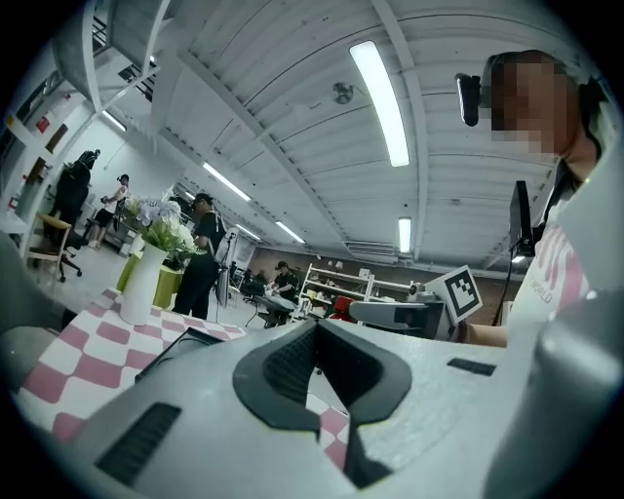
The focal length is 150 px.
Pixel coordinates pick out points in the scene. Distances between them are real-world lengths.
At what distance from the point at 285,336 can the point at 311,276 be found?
4.748 m

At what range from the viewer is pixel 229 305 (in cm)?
343.5

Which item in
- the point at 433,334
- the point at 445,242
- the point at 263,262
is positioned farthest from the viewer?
the point at 263,262

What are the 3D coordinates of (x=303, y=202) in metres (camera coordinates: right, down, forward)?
(-0.222, -1.052, 3.310)

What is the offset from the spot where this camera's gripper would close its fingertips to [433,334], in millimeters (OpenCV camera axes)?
(142, 56, 27)

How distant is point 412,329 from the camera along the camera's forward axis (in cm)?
16.1

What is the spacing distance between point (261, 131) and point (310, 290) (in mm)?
4096

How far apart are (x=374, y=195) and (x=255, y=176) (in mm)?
2497

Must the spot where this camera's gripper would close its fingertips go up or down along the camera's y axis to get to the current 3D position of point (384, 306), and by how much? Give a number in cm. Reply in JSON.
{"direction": "down", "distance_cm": 2.1}

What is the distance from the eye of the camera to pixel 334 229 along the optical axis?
3.638 metres

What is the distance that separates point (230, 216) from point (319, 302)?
4.079 meters

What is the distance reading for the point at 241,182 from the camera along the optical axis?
130.82 inches

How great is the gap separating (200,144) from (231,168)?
0.880 m

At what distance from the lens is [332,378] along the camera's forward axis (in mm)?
80

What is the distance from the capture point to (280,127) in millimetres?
1719

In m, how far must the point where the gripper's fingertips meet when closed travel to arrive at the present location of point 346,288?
4.329

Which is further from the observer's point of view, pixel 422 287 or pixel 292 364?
pixel 422 287

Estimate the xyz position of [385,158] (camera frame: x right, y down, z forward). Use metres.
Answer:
(0.968, -1.200, 1.682)

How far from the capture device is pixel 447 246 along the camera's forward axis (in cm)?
271.1

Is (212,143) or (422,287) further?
(212,143)

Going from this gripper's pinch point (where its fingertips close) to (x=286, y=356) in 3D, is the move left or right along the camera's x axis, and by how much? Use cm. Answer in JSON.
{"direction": "left", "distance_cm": 2.3}

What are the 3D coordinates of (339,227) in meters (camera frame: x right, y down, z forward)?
(0.699, -0.532, 3.831)

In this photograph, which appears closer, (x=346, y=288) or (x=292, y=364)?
(x=292, y=364)

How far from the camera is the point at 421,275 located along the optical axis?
348.6cm

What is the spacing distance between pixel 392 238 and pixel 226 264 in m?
3.505

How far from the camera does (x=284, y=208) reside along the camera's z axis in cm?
382.9

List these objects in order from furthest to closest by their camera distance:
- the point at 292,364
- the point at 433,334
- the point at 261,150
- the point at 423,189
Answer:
the point at 261,150, the point at 423,189, the point at 433,334, the point at 292,364
